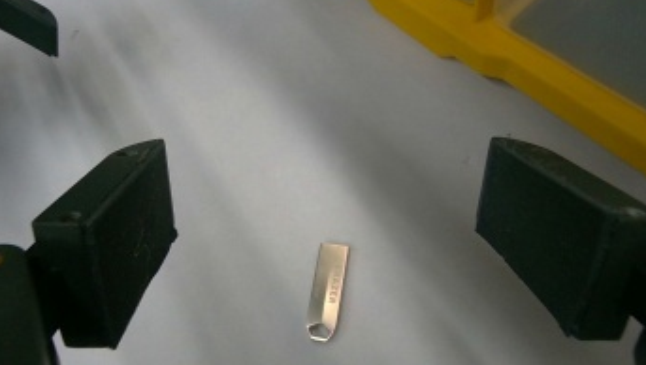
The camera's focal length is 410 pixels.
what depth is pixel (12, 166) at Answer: Roughly 24.1 cm from the viewpoint.
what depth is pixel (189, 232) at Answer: Roughly 19.4 cm from the viewpoint.
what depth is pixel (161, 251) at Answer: Roughly 9.1 cm from the viewpoint.
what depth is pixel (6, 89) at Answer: Roughly 27.3 cm from the viewpoint.
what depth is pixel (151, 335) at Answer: Roughly 17.7 cm from the viewpoint.
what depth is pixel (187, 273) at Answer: Roughly 18.5 cm from the viewpoint.
